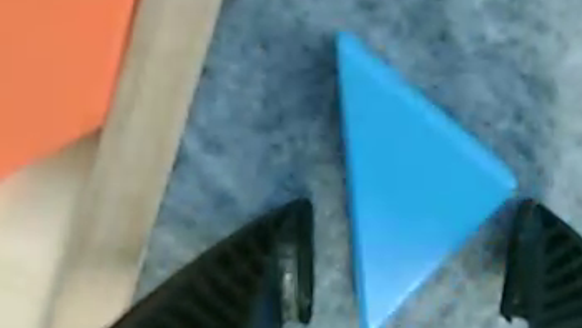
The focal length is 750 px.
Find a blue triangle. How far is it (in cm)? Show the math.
Position in the image: (408, 175)
Opposite edges: (347, 186), (511, 172)
Size in pixels = sqrt((511 - 347)**2 + (186 - 172)**2) = 165 px
Actual size ~ 2.5 cm
Depth = focal length * actual size / size in pixels = 750 * 2.5 / 165 = 11.4 cm
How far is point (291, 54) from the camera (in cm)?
11.1
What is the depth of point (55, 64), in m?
0.099
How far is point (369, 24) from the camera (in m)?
0.111
